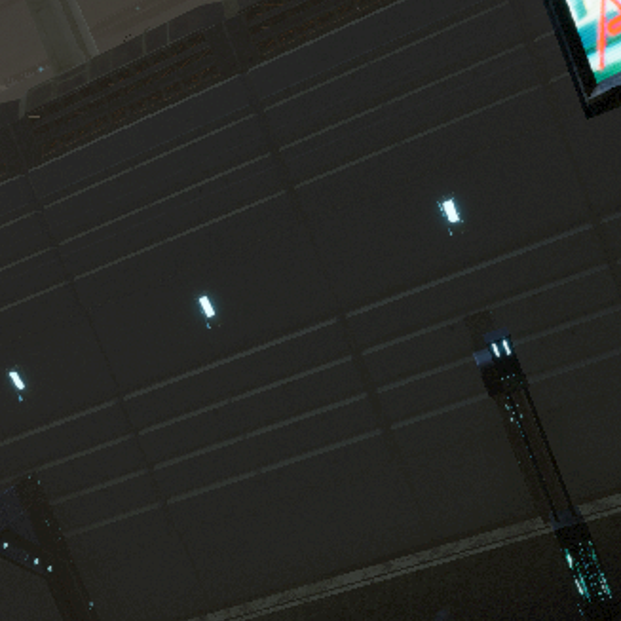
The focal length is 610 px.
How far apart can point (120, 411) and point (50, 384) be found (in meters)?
2.05

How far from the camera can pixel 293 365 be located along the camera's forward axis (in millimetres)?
14514

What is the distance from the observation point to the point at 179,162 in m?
14.1

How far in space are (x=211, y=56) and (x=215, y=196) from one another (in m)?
3.30

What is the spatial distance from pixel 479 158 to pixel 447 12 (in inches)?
125

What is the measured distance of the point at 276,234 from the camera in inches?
559

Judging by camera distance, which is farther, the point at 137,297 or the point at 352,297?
the point at 137,297

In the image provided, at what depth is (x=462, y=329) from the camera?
13.6 meters

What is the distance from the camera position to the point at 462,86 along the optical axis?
12.6 meters

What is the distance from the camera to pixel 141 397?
50.7 feet

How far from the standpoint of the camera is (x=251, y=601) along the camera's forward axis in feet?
52.4

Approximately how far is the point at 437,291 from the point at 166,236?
657 centimetres

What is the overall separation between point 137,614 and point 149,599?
57cm

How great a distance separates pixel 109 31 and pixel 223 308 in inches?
703

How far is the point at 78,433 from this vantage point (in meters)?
16.0

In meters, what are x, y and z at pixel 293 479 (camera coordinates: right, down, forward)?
(-0.36, 3.99, 15.06)

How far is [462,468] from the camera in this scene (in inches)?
567

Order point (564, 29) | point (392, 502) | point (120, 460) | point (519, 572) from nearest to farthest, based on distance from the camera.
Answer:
point (564, 29) → point (519, 572) → point (392, 502) → point (120, 460)

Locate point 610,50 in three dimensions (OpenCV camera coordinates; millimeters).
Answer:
(1130, -981, 2144)

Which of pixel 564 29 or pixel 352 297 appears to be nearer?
pixel 564 29

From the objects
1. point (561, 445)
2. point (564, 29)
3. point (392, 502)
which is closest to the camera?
point (564, 29)

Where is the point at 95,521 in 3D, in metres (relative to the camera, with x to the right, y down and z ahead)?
(-5.48, 5.36, 16.60)

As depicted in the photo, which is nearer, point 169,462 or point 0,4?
point 169,462
